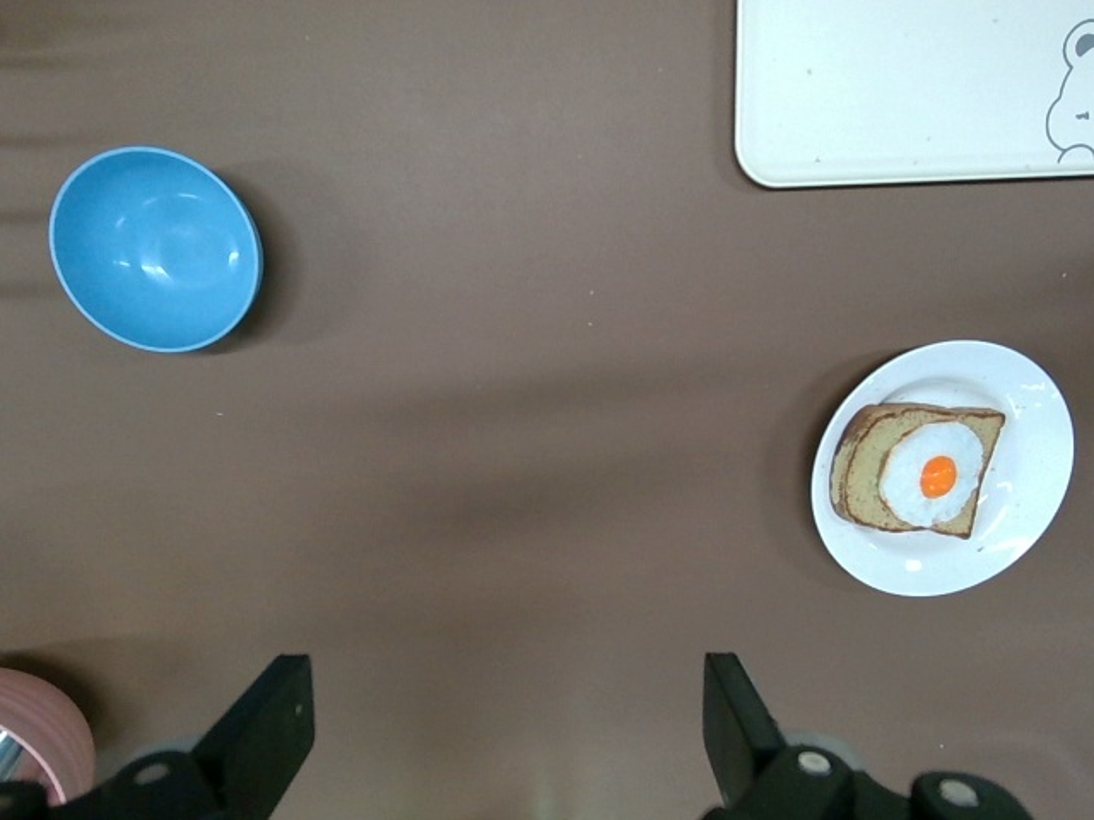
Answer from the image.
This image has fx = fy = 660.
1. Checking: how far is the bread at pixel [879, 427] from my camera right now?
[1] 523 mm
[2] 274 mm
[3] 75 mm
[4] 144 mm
1
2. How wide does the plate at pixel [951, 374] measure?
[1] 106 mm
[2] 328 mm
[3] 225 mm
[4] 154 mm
3
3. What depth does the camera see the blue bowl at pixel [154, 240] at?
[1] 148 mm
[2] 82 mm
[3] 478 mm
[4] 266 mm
3
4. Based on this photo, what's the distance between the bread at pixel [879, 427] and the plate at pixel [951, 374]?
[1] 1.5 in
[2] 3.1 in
2
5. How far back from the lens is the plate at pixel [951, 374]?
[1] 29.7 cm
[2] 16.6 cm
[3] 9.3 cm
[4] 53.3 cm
4
